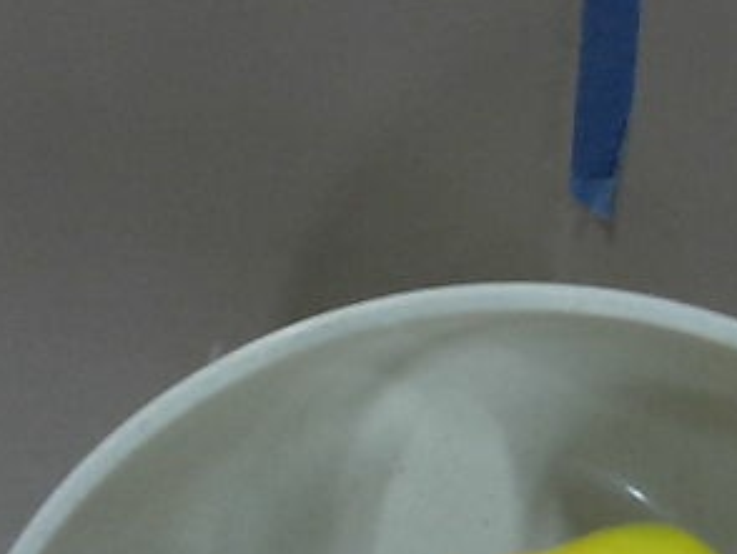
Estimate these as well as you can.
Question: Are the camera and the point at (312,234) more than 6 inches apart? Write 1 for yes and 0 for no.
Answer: 1

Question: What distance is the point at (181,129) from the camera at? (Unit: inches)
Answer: It's 8 inches away.

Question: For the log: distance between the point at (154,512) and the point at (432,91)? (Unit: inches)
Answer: It's about 3 inches.

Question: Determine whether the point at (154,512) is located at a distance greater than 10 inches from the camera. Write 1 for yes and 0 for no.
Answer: 0

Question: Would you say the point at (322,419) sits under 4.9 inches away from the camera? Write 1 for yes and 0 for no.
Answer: 0

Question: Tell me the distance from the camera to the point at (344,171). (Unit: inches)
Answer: 8 inches or so.

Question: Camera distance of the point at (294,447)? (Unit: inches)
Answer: Roughly 8 inches.

